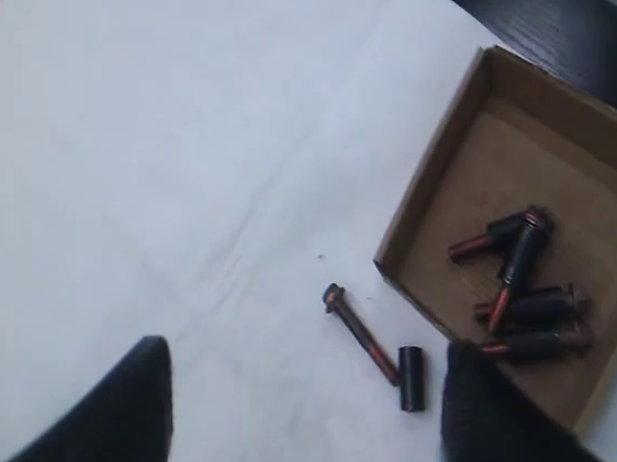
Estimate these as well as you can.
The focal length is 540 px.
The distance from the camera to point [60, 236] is 49 centimeters.
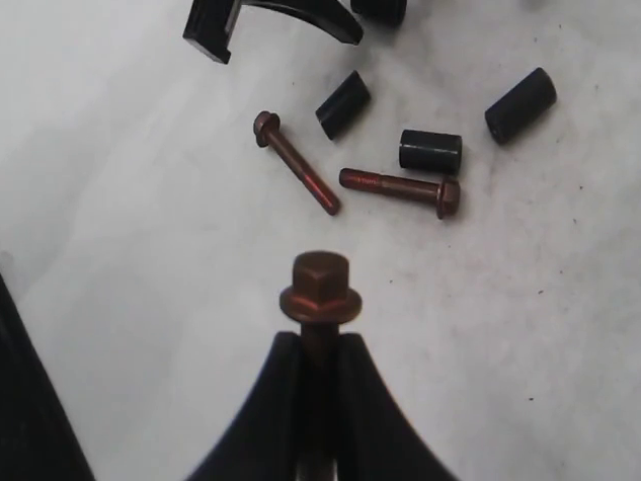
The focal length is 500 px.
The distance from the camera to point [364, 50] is 29 centimeters.
